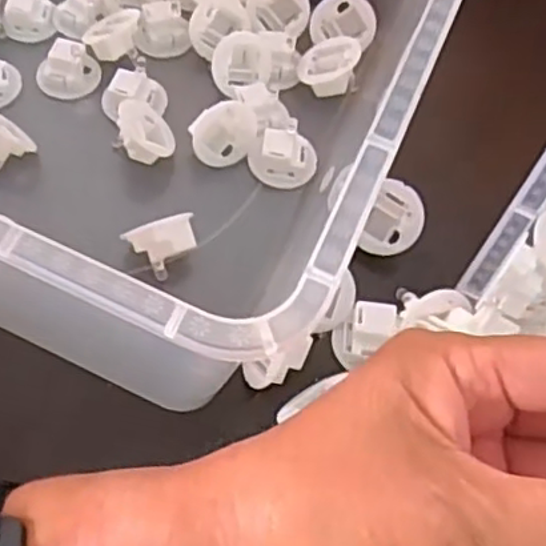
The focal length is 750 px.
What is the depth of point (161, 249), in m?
0.319
